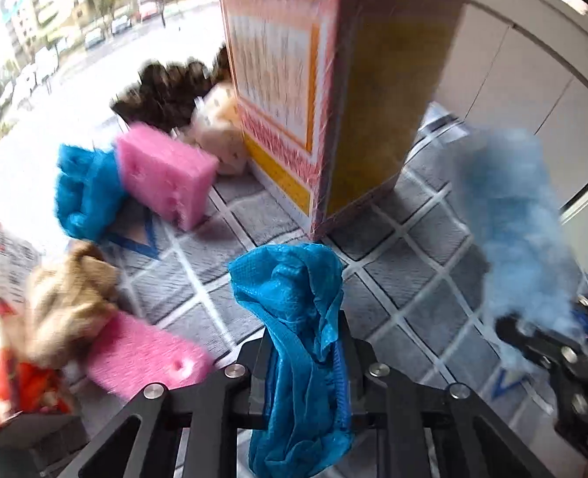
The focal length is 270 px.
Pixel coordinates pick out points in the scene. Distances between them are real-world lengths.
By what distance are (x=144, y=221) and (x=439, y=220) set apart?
7.73 inches

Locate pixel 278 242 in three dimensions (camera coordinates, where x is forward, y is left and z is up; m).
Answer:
(0.154, 0.009, -0.002)

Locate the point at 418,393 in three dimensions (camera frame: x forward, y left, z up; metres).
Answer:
(0.067, -0.038, -0.048)

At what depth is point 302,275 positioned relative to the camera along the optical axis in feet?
0.326

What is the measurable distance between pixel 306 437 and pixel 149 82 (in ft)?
0.641

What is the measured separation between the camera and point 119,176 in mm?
157

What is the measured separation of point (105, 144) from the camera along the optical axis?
8.17 inches

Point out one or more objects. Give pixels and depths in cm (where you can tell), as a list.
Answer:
- tall pink-and-yellow printed cardboard box (312,84)
- red-printed carton (1,347)
- beige knitted cloth (66,298)
- pink sponge block (163,176)
- crumpled bright-blue mesh cloth (296,347)
- grey checked tablecloth (407,268): 14.5 cm

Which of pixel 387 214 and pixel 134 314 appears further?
pixel 387 214

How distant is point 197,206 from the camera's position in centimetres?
15.0

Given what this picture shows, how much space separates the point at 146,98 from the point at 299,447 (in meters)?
0.190

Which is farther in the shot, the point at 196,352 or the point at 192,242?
the point at 192,242

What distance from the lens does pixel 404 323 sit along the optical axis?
130mm

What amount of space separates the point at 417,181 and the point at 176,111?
0.546 feet

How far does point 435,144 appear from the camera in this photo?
187 millimetres

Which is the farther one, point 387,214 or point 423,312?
point 387,214

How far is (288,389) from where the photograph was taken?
77 mm

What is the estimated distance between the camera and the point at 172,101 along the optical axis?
0.456 feet
